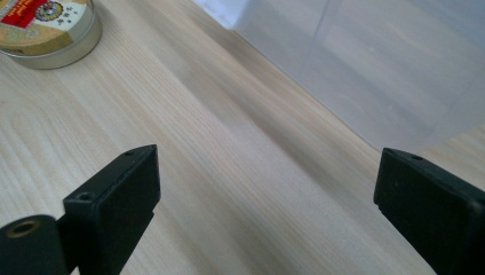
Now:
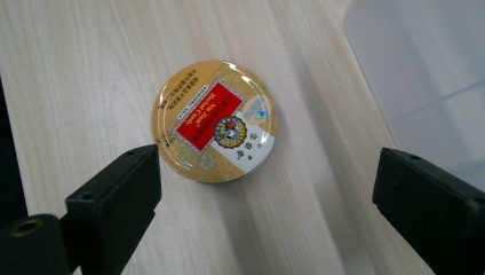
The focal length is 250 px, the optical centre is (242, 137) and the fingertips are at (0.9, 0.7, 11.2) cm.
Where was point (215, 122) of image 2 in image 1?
[35, 8]
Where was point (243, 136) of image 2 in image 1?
[60, 11]
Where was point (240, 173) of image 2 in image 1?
[63, 32]
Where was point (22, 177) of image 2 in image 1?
out of view
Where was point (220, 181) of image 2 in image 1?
[46, 40]
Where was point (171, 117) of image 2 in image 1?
out of view
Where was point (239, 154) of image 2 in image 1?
[59, 21]
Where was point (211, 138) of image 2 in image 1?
[32, 18]
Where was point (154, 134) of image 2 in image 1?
out of view
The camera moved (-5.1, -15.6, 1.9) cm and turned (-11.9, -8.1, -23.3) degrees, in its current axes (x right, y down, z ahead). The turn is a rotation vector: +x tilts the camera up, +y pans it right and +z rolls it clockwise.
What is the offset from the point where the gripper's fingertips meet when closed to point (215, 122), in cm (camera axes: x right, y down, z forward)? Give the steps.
Same point in image 1: (35, 8)
Lens distortion: small
With the camera's turn undone = (35, 8) rotated by (11.9, 8.1, 23.3) degrees = (140, -124)
Shift in y = -124 - 122 = -246 px
Pixels from centre = -124 - 137 = -261 px
Depth = (focal length * move down - pixels from centre * move ahead) / shift = (250 * (-15.6) - (-261) * 1.9) / (-246) = (-3900 - (-495.9)) / (-246) = -3404.1 / (-246) = 13.8 cm
Right of the camera = (x - centre x) * depth / focal length = (215 - 242) * 13.8 / 250 = -1.5 cm
Down from the camera = (y - centre y) * depth / focal length = (122 - 137) * 13.8 / 250 = -0.8 cm
Offset = (right, down, depth) - fingertips = (-1.5, -0.8, 13.8) - (0.9, 0.7, 11.2) = (-2.4, -1.5, 2.6) cm
Between the fingers? no
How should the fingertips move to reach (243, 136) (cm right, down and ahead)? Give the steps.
Same point in image 1: (60, 11)
Lens distortion: small
With the camera's turn undone = (60, 11) rotated by (11.9, 8.1, 23.3) degrees = (162, -112)
Shift in y = -112 - 136 = -248 px
Pixels from centre = -112 - 137 = -249 px
Depth = (focal length * move down - pixels from centre * move ahead) / shift = (250 * (-15.6) - (-249) * 1.9) / (-248) = (-3900 - (-473.1)) / (-248) = -3426.9 / (-248) = 13.8 cm
Right of the camera = (x - centre x) * depth / focal length = (243 - 242) * 13.8 / 250 = 0.1 cm
Down from the camera = (y - centre y) * depth / focal length = (136 - 137) * 13.8 / 250 = -0.1 cm
Offset = (right, down, depth) - fingertips = (0.1, -0.1, 13.8) - (0.9, 0.7, 11.2) = (-0.8, -0.8, 2.6) cm
Between the fingers? no
